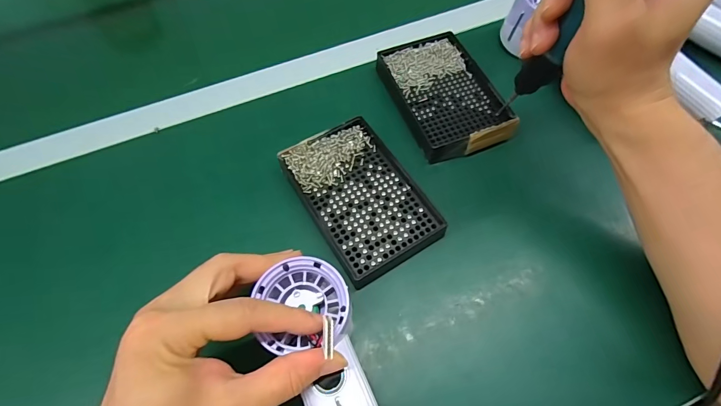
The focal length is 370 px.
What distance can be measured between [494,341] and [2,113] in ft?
3.948

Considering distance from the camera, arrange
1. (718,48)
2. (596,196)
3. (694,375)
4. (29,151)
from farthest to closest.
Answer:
(29,151), (718,48), (596,196), (694,375)

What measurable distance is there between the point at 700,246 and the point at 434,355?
0.180m

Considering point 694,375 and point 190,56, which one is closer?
point 694,375

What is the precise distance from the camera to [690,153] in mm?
222

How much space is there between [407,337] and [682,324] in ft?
0.620

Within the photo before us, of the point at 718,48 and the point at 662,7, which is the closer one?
the point at 662,7

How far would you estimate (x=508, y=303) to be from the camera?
28.9cm

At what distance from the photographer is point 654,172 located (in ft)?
0.764

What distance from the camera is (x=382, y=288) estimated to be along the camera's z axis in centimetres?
29.2

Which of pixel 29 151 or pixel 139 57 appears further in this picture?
pixel 139 57

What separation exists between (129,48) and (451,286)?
4.106 ft

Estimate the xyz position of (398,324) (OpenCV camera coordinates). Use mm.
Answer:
(29, 92, 280)

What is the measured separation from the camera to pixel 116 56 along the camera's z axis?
1109 mm

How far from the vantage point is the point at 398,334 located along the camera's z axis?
0.909 ft

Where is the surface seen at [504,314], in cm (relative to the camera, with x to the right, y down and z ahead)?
(11.1, 8.6, 28.5)

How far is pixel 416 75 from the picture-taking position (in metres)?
0.381

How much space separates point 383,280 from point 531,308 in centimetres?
11.7

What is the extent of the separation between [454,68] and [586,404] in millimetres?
314

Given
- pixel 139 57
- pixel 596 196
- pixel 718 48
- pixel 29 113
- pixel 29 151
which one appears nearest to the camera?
pixel 596 196

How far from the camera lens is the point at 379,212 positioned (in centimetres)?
31.1

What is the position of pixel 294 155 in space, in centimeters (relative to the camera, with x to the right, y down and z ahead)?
(-5.9, -4.2, 32.9)

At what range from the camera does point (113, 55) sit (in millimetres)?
1102
